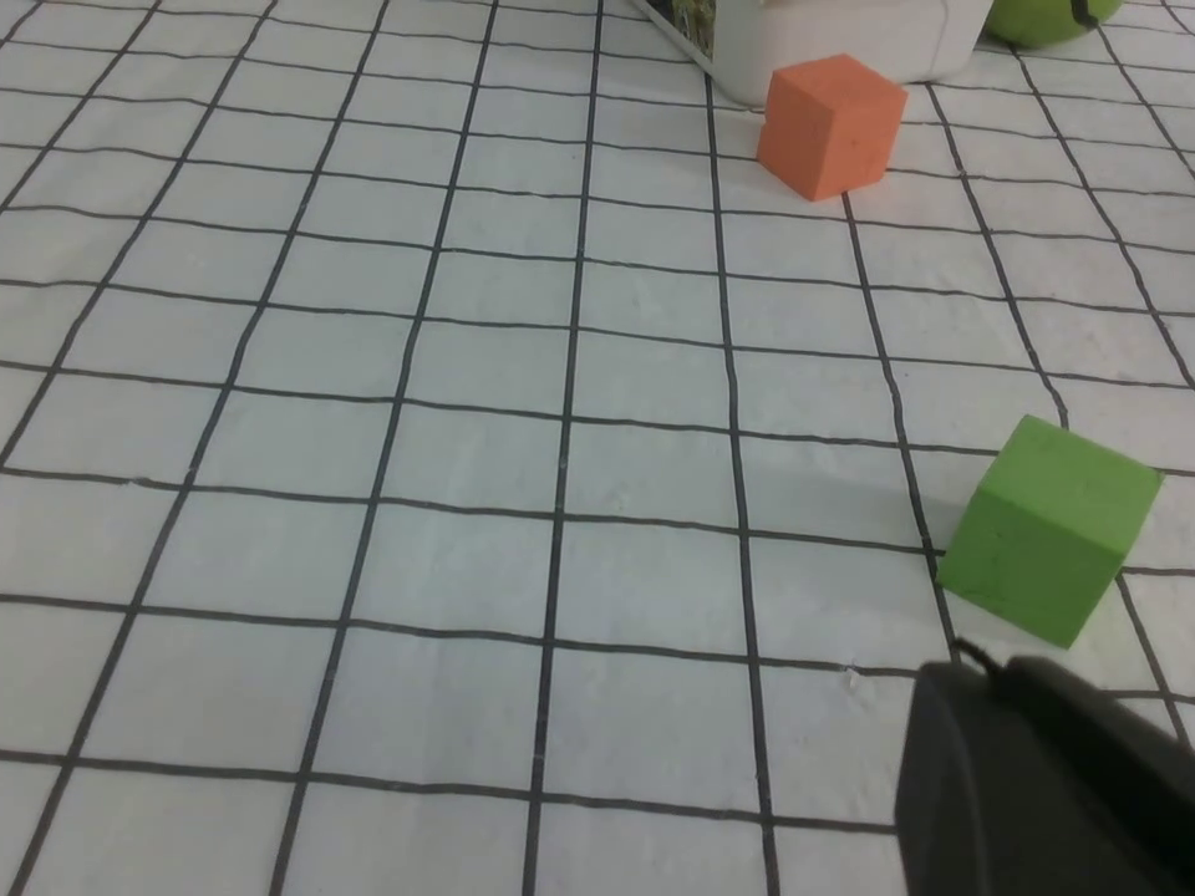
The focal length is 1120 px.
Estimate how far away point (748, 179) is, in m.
0.435
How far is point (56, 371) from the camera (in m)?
0.325
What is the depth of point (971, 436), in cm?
33.3
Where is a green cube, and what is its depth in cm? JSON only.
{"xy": [1045, 530], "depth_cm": 26.2}
